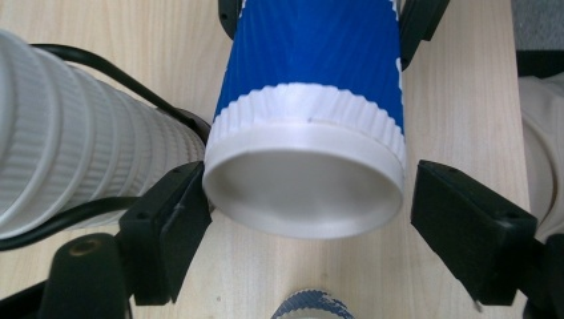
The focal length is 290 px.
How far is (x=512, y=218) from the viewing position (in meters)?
0.063

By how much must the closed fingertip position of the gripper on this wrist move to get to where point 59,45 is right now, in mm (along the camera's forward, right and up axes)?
(11, -107, 57)

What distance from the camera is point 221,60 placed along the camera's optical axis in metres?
0.259

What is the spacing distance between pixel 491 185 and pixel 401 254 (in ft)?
0.284

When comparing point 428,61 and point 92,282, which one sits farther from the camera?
point 428,61

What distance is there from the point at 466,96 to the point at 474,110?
0.044ft

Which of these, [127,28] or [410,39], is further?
[127,28]

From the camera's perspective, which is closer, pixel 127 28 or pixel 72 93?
pixel 72 93

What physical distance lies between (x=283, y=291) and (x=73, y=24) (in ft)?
1.053

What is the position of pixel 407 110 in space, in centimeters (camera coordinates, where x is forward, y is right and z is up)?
(23.3, 10.1, 4.0)

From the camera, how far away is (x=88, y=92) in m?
0.118

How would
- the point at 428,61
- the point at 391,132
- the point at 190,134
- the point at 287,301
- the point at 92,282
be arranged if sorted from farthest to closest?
the point at 428,61
the point at 190,134
the point at 287,301
the point at 391,132
the point at 92,282

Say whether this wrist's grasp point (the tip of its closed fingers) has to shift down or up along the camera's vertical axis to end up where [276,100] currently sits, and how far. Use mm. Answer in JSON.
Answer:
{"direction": "up", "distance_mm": 21}

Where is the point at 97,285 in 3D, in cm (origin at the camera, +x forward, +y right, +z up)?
(5.3, -3.4, -2.3)

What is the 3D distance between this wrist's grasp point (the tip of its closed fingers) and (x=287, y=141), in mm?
53

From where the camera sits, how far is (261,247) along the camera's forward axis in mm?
229

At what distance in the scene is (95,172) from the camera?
118 mm

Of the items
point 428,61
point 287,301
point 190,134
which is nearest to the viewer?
point 287,301

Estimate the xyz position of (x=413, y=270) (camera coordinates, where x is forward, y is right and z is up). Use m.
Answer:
(0.214, 0.097, -0.083)

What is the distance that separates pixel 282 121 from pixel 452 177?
0.054 m

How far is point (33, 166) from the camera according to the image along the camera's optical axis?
0.093 metres

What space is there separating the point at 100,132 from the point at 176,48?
0.577 feet

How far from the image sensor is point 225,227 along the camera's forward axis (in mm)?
235

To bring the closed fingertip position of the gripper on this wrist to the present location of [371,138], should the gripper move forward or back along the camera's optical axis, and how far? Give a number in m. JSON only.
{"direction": "back", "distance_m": 0.047}

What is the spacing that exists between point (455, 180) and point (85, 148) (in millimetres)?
128

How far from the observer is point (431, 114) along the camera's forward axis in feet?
0.757

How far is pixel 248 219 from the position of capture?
0.098 m
